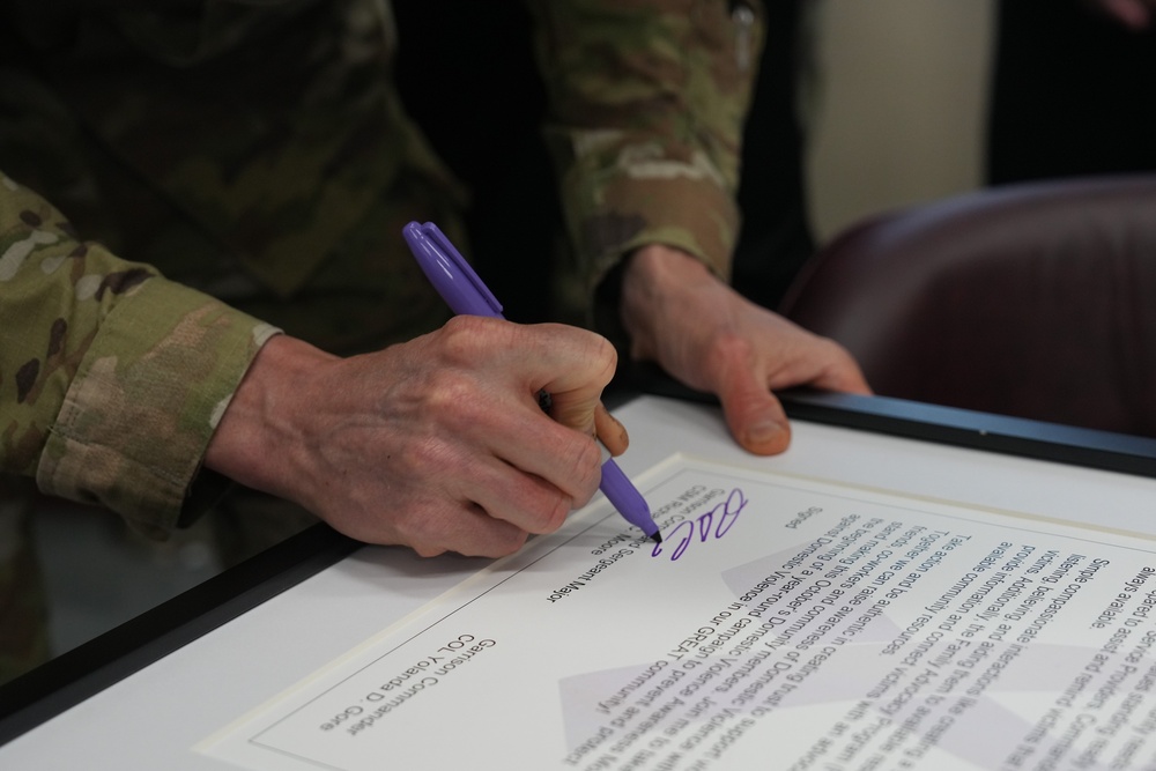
camera-to-purple handwritten signature at (703, 526) distance - 25.3 inches
camera-to-purple marker pen at (488, 305) distance - 25.7 inches
camera-to-pen clip at (452, 272) distance - 25.4 inches
camera-to-uniform cuff at (149, 402) distance - 25.3 inches
camera-to-surface at (888, 424) distance - 28.4 inches
camera-to-surface at (909, 501) distance - 25.8 inches
